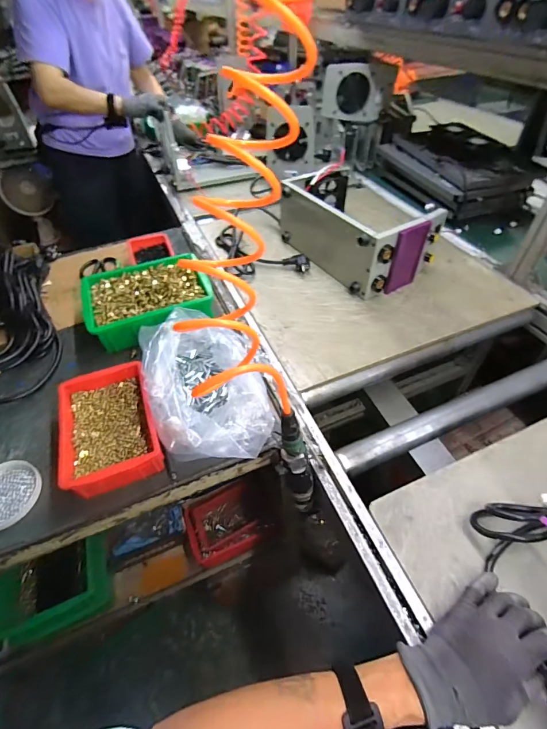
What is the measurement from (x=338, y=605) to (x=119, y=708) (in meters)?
0.649

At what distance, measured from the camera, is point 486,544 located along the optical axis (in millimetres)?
475

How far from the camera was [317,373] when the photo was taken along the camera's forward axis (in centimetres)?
68.5

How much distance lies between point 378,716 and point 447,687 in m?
0.074

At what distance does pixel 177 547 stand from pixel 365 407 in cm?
59.6

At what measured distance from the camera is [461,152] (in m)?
1.095

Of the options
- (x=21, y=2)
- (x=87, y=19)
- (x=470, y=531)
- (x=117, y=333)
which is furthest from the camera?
(x=87, y=19)

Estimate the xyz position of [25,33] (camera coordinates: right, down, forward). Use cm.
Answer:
(-70.2, -93.8, 101.4)

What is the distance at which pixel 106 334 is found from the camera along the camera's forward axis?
0.691 metres

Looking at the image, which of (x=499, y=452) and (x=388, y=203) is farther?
(x=388, y=203)

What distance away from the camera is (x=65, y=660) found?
946 millimetres

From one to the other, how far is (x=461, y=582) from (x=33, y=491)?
1.977 ft

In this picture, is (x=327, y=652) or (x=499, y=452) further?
(x=327, y=652)

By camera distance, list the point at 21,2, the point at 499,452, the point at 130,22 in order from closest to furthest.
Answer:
the point at 499,452, the point at 21,2, the point at 130,22

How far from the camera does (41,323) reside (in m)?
0.732

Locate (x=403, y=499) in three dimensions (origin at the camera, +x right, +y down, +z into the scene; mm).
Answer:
(187, 194, 515)

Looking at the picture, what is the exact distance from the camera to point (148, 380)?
585 mm

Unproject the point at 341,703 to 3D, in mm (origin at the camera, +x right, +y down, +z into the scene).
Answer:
(63, 314, 332)

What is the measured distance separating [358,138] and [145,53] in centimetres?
87.4

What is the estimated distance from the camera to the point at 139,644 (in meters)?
1.033

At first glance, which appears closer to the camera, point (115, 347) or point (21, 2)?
point (115, 347)

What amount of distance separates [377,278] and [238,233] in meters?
0.420

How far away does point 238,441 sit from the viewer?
0.547 meters
